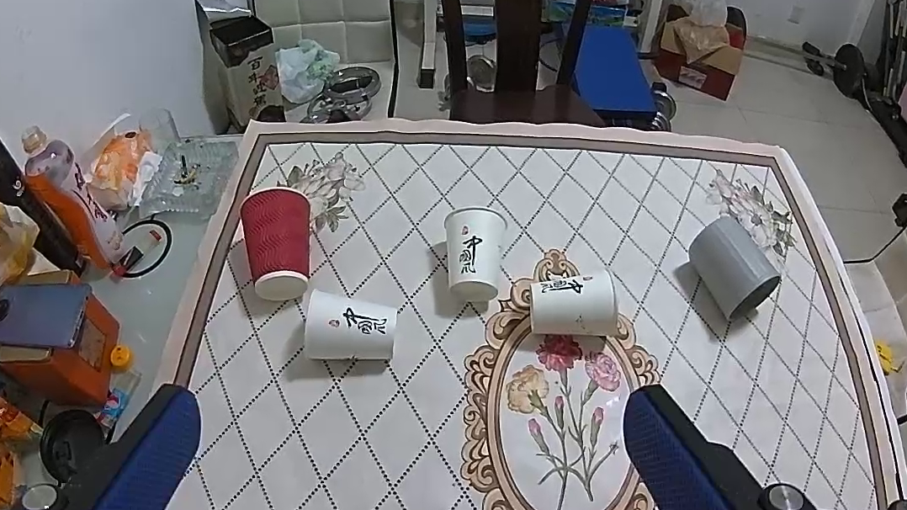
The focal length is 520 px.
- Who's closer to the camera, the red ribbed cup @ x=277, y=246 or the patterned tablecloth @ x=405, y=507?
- the patterned tablecloth
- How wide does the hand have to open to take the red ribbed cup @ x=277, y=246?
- approx. 7.1 cm
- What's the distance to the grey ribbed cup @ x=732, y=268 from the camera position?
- approx. 48.8 cm
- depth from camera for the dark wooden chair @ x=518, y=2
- approx. 115.0 cm
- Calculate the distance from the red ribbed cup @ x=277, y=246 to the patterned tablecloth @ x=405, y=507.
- approx. 29.7 cm
